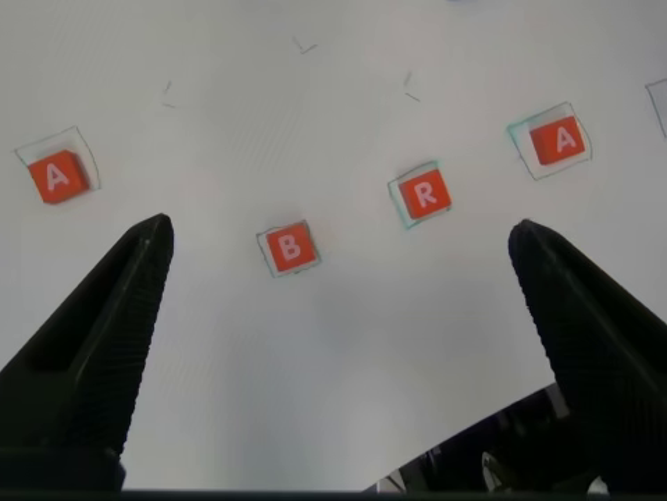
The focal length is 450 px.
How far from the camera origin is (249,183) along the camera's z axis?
1.112 feet

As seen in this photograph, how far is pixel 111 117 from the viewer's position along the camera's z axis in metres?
0.323

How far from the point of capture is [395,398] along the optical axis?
360mm

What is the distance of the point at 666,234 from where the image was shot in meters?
0.386

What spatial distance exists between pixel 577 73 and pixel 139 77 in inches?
13.51

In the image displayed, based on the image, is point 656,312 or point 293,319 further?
point 656,312

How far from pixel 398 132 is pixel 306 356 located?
0.617 feet

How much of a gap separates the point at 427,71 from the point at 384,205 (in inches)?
4.30

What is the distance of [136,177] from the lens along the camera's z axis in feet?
1.074

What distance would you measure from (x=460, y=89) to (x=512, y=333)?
19.8 cm

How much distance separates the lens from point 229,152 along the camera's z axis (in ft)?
1.102

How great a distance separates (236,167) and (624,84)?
31.9cm

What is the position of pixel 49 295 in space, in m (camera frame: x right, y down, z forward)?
(-0.214, 0.034, 0.322)

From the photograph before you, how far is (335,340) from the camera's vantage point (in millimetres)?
352

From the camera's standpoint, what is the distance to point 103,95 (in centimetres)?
32.2

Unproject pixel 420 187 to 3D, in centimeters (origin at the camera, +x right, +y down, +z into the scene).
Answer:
(6.5, -4.7, 34.2)

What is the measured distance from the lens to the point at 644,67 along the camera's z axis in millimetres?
378

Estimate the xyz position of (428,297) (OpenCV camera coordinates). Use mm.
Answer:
(75, 37, 361)

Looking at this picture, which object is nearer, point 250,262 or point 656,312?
point 250,262

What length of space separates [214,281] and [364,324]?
0.121m

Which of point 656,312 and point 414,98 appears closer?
point 414,98
